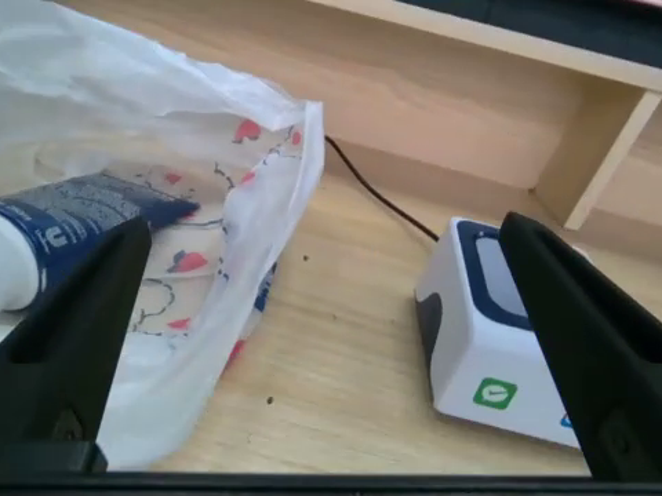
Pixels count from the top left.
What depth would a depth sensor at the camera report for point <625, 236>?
58.5 centimeters
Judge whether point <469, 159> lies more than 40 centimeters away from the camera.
yep
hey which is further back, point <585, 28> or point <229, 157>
point <585, 28>
